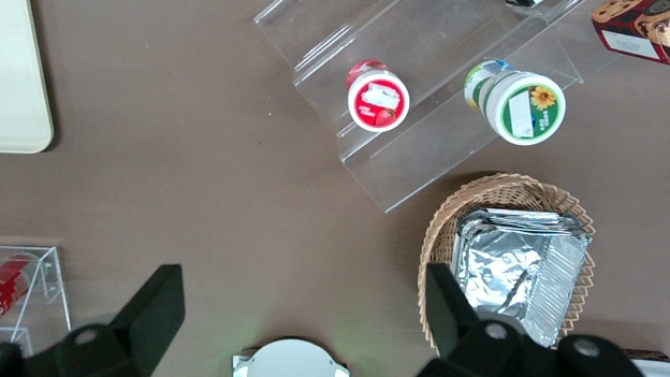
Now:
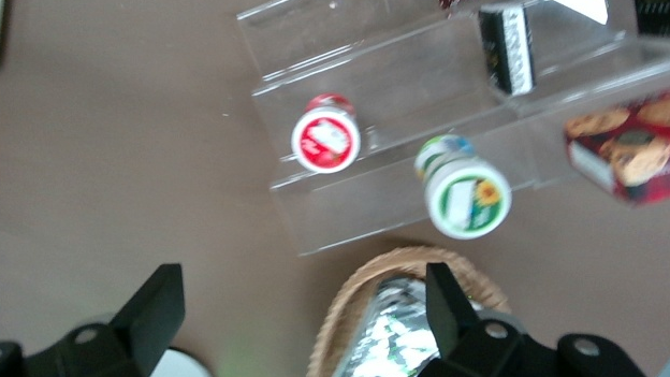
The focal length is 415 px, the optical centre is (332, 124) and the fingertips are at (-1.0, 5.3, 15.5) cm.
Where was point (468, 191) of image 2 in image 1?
[525, 101]
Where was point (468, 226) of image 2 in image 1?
[534, 132]
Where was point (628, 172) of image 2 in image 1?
[668, 35]
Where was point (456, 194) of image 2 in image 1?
[515, 107]
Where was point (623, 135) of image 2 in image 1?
[652, 6]
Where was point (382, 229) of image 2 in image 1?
[452, 166]
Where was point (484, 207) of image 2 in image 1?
[545, 110]
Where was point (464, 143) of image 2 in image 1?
[503, 63]
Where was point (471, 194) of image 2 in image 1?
[529, 103]
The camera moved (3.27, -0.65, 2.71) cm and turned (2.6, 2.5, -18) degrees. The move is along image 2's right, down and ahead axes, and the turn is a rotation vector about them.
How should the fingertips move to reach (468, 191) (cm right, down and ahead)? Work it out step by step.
In image 1: (525, 101)
Lens distortion: small
Without the rotation = (525, 101) rotated by (-2.6, -2.5, 18) degrees = (499, 177)
Disparity in x = 499 - 468 = 31 px
Pixels from centre = 499 - 332 = 167 px
Depth = (focal length * move right - pixels from centre * move ahead) / disparity = (415 * 3.27 - 167 * 2.71) / 31 = (1357.05 - 452.57) / 31 = 904.48 / 31 = 29.2 cm
Right of the camera = (x - centre x) * depth / focal length = (468 - 332) * 29.2 / 415 = 9.6 cm
Down from the camera = (y - centre y) * depth / focal length = (191 - 124) * 29.2 / 415 = 4.7 cm
From the fingertips = (right, down, depth) - fingertips = (9.6, 4.7, 29.2) - (-1.0, 5.3, 15.5) = (10.6, -0.6, 13.7) cm
Would closing now pinch that exact spot? no
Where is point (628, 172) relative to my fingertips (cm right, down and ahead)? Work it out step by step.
In image 1: (668, 35)
Lens distortion: small
Without the rotation = (668, 35) rotated by (-2.6, -2.5, 18) degrees = (646, 158)
Disparity in x = 646 - 628 = 18 px
Pixels from centre = 646 - 332 = 314 px
Depth = (focal length * move right - pixels from centre * move ahead) / disparity = (415 * 3.27 - 314 * 2.71) / 18 = (1357.05 - 850.94) / 18 = 506.11 / 18 = 28.1 cm
Right of the camera ~ 20.4 cm
Down from the camera ~ 3.3 cm
From the fingertips = (right, down, depth) - fingertips = (20.4, 3.3, 28.1) - (-1.0, 5.3, 15.5) = (21.4, -2.0, 12.6) cm
Would closing now pinch that exact spot? no
